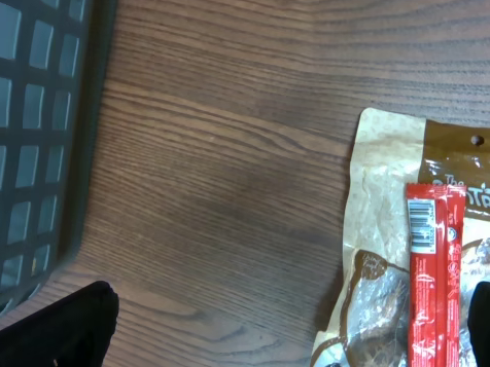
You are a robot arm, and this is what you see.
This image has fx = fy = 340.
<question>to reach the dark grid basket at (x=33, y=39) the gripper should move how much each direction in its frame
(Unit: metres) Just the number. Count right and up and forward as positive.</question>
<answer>-0.142, +0.063, +0.131</answer>
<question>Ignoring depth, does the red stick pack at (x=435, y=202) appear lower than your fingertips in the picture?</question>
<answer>no</answer>
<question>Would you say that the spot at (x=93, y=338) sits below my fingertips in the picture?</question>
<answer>yes</answer>
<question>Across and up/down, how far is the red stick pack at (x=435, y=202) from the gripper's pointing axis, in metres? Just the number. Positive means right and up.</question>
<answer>+0.091, -0.028</answer>
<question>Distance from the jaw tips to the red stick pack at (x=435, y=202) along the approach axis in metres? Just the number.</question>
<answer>0.107</answer>
